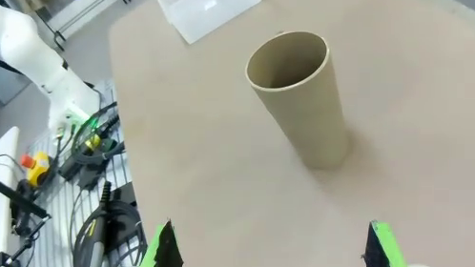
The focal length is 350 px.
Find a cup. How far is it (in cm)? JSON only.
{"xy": [299, 97], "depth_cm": 31.6}
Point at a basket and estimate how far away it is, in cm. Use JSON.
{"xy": [182, 23], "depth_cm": 67.8}
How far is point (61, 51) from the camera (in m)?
3.439
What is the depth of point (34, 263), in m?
0.686
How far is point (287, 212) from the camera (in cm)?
40.5
